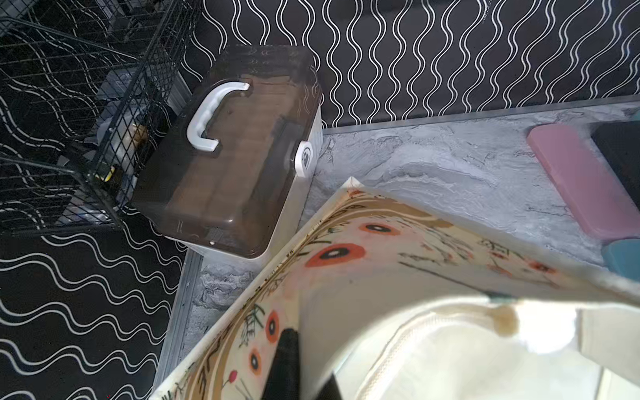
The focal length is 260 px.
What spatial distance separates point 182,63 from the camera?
518 mm

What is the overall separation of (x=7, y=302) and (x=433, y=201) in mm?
600

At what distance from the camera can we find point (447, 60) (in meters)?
0.523

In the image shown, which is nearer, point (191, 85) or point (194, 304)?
point (194, 304)

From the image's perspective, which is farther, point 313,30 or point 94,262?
point 313,30

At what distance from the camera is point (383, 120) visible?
0.632 metres

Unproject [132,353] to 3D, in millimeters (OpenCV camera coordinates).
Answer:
(-301, 229, 405)

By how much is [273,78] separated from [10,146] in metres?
0.323

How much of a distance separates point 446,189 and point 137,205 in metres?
0.515

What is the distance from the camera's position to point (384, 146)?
58.9cm

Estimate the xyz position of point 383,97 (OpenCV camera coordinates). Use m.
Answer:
(0.136, -0.210, 0.583)

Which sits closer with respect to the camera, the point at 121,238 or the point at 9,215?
the point at 9,215

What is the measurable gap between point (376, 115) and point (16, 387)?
681mm

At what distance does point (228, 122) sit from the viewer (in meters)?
0.377

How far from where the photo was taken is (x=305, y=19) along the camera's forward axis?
46.1 centimetres

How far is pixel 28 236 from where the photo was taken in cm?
27.3

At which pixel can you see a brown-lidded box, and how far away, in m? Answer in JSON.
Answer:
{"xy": [226, 151], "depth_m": 0.352}

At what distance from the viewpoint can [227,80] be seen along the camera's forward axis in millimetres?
427
